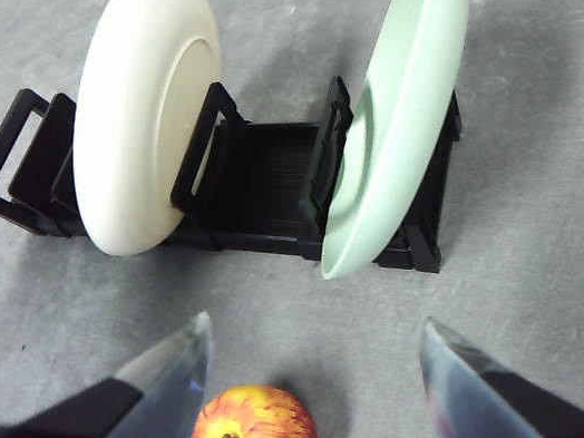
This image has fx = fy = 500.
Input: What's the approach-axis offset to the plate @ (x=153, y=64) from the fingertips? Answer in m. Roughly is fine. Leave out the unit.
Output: 0.18
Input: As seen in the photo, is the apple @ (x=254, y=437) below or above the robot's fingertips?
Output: below
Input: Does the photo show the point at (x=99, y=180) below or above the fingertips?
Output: above
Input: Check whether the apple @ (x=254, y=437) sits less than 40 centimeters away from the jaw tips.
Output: yes
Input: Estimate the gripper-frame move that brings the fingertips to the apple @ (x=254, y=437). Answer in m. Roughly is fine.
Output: left: 0.03; down: 0.13; forward: 0.10
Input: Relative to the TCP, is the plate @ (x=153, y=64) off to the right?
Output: no
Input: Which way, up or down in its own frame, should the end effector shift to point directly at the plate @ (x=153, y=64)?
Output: up
